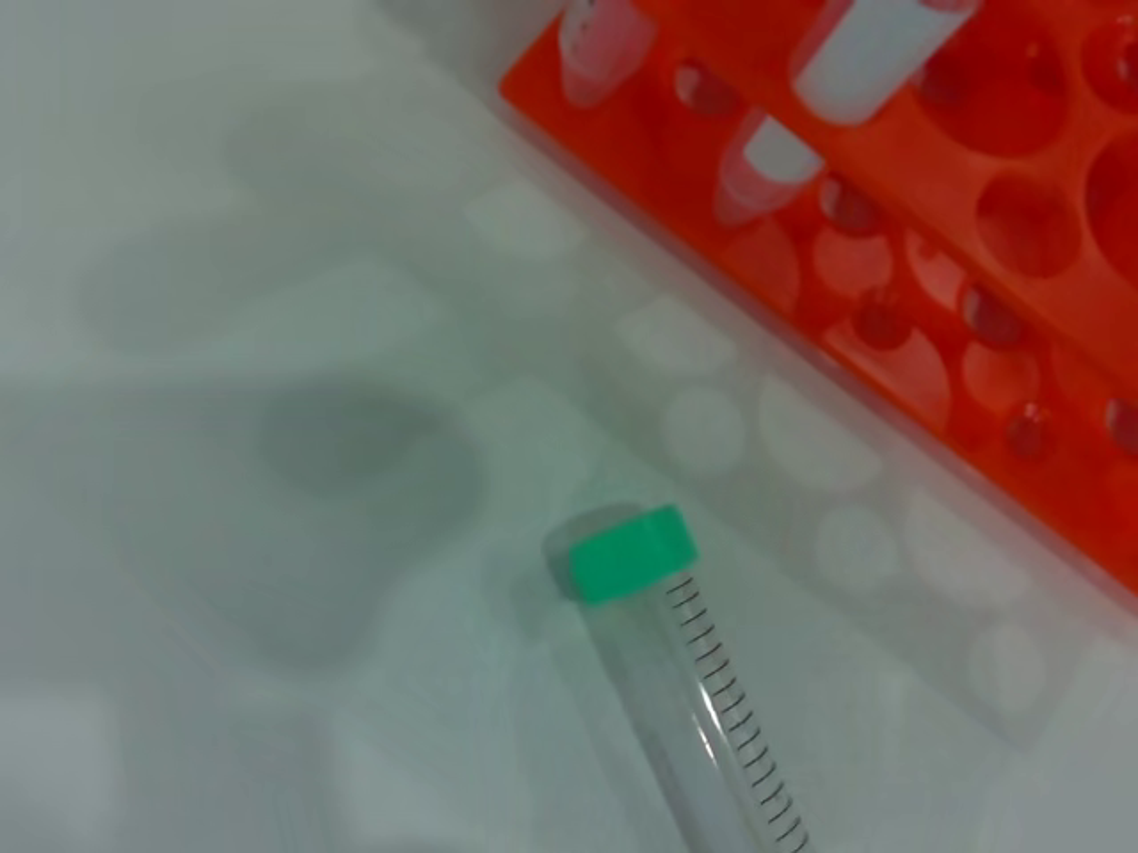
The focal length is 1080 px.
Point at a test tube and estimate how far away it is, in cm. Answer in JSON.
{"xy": [607, 39], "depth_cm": 18.2}
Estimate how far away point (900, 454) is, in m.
0.213
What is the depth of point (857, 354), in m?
0.206
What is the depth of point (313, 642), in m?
0.181
